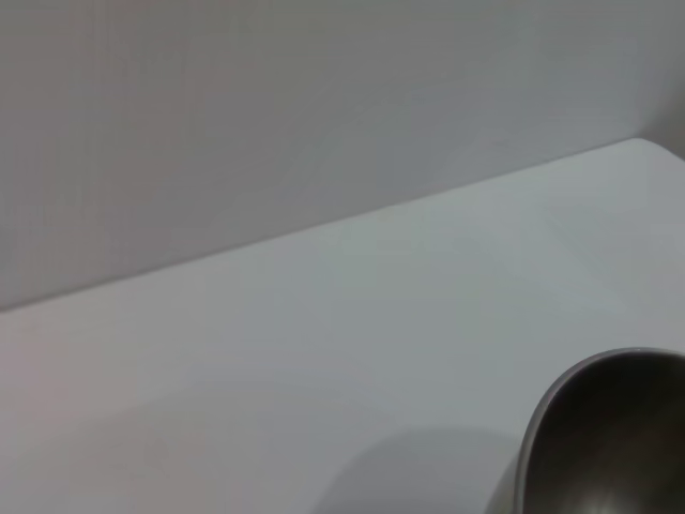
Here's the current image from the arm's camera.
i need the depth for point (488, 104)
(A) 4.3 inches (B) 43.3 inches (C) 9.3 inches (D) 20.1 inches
D
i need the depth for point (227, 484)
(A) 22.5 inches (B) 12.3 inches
B
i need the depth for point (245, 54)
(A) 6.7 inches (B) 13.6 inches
B
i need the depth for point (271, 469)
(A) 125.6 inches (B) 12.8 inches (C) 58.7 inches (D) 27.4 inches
B
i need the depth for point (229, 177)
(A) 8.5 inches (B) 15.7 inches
B
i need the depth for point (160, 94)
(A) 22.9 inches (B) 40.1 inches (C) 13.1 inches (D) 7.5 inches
C
